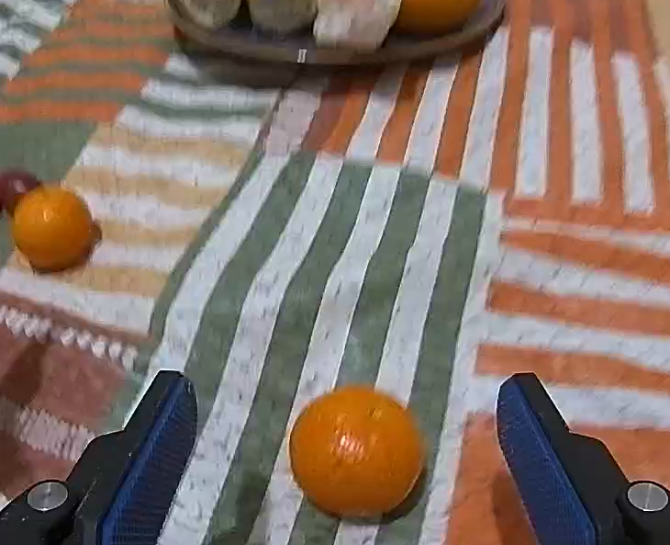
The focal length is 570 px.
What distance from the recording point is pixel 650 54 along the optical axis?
25.7 cm

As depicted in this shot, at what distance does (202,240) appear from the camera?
0.21m

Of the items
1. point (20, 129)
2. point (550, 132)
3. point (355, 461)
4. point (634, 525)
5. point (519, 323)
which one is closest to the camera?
point (634, 525)

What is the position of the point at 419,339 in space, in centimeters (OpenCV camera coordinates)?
(2.8, 2.2, 18.4)

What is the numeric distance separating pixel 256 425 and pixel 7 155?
0.20 meters

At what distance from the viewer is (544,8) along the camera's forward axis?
283mm

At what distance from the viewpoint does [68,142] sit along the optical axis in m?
0.25

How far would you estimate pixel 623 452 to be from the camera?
0.15m

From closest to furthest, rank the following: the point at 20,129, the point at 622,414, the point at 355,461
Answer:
1. the point at 355,461
2. the point at 622,414
3. the point at 20,129

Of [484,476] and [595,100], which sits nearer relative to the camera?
[484,476]

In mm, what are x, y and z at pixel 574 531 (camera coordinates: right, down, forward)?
(34, 37, 70)

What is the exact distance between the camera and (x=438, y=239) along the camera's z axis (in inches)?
8.20

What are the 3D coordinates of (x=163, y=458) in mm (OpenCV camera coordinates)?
(-28, 31, 88)

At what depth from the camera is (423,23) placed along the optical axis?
26.1 cm

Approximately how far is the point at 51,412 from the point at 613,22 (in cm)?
33.4

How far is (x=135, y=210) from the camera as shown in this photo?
224mm

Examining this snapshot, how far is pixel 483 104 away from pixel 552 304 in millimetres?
103

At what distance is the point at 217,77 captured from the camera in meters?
0.28

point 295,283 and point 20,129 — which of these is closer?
point 295,283

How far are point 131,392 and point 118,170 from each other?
0.364 ft

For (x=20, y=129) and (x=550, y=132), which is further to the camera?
(x=20, y=129)

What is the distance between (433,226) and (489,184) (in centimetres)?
3.4

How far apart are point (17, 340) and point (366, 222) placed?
0.455 feet
